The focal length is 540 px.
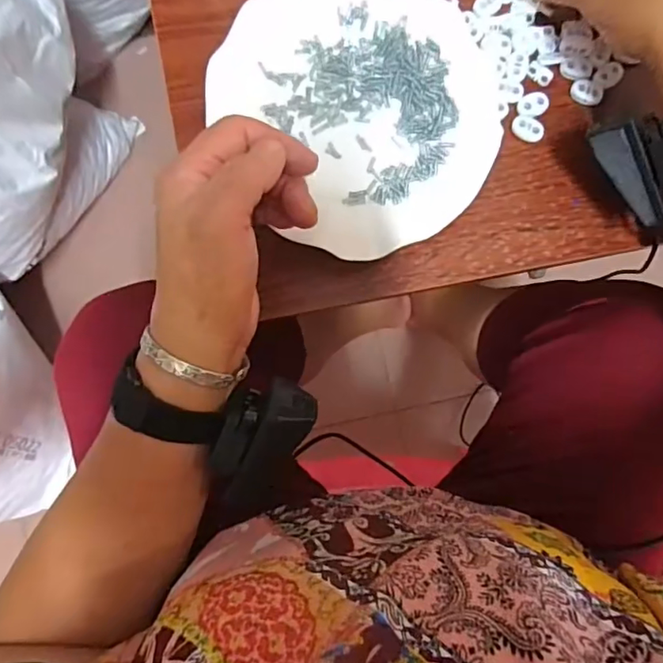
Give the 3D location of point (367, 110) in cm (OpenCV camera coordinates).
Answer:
(2.6, -14.9, 36.8)

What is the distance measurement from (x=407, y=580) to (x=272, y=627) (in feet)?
0.206

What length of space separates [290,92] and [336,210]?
0.091m

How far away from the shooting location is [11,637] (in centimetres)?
28.0

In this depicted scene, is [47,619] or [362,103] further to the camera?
[362,103]

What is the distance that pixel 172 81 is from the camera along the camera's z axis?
0.368 metres

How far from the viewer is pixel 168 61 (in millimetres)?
373

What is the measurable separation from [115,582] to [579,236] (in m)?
0.357

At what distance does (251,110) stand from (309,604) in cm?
29.6

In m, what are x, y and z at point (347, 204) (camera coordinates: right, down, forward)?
(0.012, -0.083, 0.358)

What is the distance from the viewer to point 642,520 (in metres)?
0.370

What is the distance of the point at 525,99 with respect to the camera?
14.65 inches

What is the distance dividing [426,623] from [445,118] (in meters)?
0.301

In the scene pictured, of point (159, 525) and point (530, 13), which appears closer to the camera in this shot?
point (159, 525)

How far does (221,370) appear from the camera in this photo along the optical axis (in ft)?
0.871

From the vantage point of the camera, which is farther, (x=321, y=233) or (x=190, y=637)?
(x=321, y=233)

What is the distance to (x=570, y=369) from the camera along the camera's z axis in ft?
1.287

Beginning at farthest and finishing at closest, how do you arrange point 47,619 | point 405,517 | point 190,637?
point 405,517, point 47,619, point 190,637

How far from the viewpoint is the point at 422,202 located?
1.153ft

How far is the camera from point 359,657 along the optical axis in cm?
20.7

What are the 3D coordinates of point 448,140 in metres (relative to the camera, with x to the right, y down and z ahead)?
(0.079, -0.126, 0.359)

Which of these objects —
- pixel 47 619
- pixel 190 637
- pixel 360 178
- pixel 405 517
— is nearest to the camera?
pixel 190 637

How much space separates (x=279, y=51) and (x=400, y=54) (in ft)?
0.264
